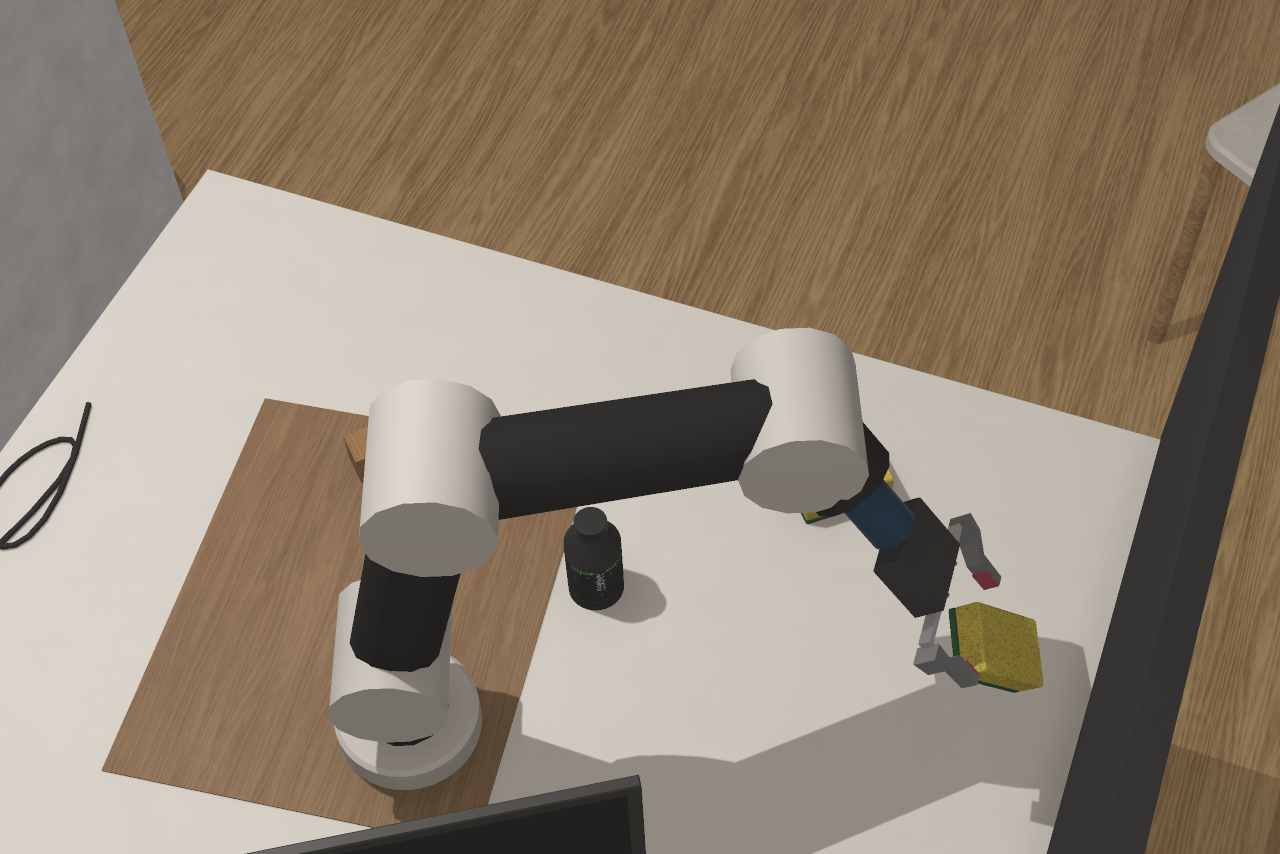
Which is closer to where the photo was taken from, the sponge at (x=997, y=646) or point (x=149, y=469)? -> The sponge at (x=997, y=646)
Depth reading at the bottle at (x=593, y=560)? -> 1.59 metres
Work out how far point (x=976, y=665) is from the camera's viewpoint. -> 1.44 metres
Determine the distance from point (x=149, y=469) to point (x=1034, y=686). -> 0.88 metres
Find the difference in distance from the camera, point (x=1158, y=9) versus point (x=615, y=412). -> 2.11 metres
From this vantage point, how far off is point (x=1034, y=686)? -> 1.49 metres
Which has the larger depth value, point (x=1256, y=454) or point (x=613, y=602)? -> Point (x=1256, y=454)
